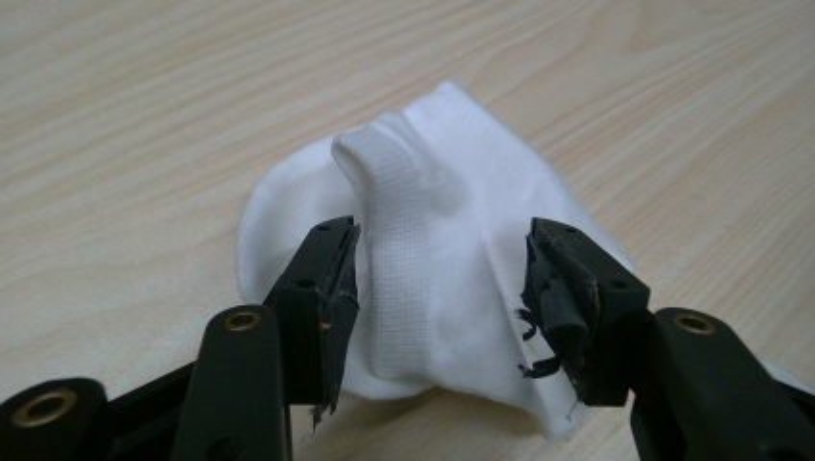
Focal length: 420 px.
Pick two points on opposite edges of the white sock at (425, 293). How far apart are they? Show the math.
Physical size ~ 7.8 cm
Edges: (344, 384), (545, 161)
Size in the image = sqrt((545 - 344)**2 + (384 - 161)**2) = 300 px
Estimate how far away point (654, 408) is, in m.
0.065
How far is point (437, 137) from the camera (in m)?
0.111
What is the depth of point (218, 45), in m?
0.156
